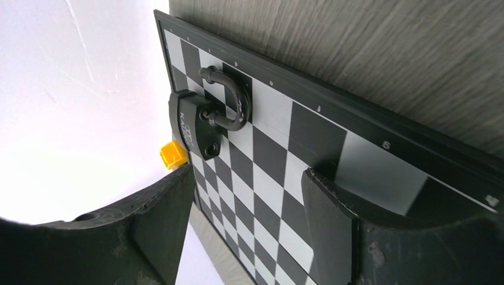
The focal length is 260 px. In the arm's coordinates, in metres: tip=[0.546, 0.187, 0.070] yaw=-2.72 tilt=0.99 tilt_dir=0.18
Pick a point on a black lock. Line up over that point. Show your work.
Black lock: at (197, 119)
Going straight down, the gripper lands at: (287, 153)
Error right in the picture ≈ -0.083 m
Error up in the picture ≈ -0.011 m (as if seen from straight overhead; perspective puts the point's pixel above the landing spot)
Picture right, in the arm's axes = (cos(yaw), sin(yaw)) = (cos(-2.72), sin(-2.72)) = (-0.912, -0.409)
Picture up, in the arm's axes = (-sin(yaw), cos(yaw)) = (0.409, -0.912)
Move = error right × picture right + error up × picture up = -0.083 × (-0.912, -0.409) + (-0.011) × (0.409, -0.912) = (0.071, 0.044) m
Target = tip + move = (0.546, 0.187) + (0.071, 0.044) = (0.617, 0.231) m
Length of the move = √(0.071² + 0.044²) = 0.084 m
Already lined up (within 0.02 m)? 0.084 ≥ 0.02, so no
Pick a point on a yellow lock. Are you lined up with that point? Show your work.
Yellow lock: at (173, 154)
Going straight down, the gripper lands at: (287, 153)
Error right in the picture ≈ -0.224 m
Error up in the picture ≈ -0.158 m
Picture right, in the arm's axes = (cos(yaw), sin(yaw)) = (cos(-2.72), sin(-2.72)) = (-0.912, -0.409)
Picture up, in the arm's axes = (-sin(yaw), cos(yaw)) = (0.409, -0.912)
Move = error right × picture right + error up × picture up = -0.224 × (-0.912, -0.409) + (-0.158) × (0.409, -0.912) = (0.140, 0.236) m
Target = tip + move = (0.546, 0.187) + (0.140, 0.236) = (0.686, 0.423) m
Length of the move = √(0.140² + 0.236²) = 0.274 m
Lined up (within 0.02 m)? 0.274 ≥ 0.02, so no
